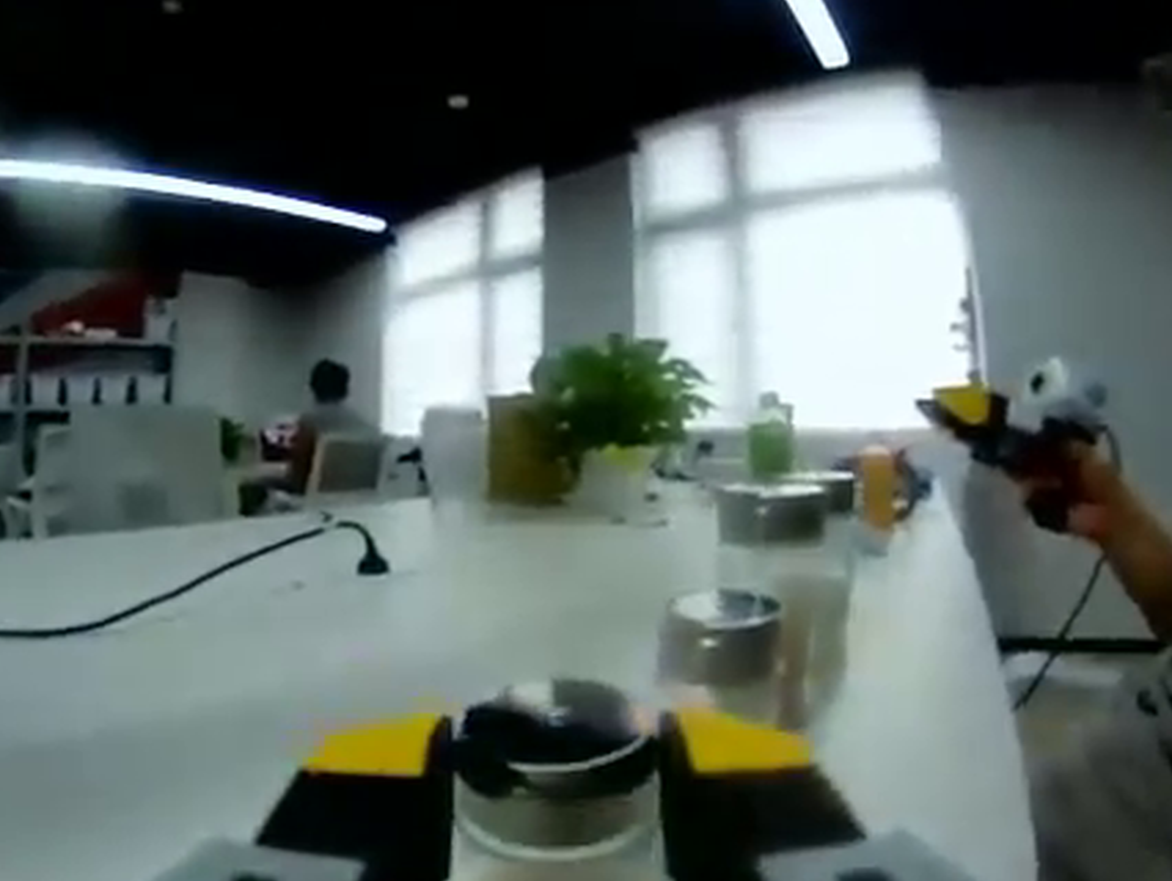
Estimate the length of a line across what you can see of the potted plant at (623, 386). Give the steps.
True size ≈ 31.9 cm
Edge pixels: (568, 466), (656, 340)
Apparent size = √((656 − 568)² + (466 − 340)²) = 154 px
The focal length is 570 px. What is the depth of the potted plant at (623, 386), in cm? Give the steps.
Depth = focal length × true size / apparent size = 570 × 31.9 / 154 = 118.1 cm
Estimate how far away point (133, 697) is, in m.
0.251
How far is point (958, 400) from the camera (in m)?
0.347
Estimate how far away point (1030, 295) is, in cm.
173.5
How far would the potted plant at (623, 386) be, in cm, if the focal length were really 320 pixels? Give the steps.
Depth = focal length × true size / apparent size = 320 × 31.9 / 154 = 66.3 cm
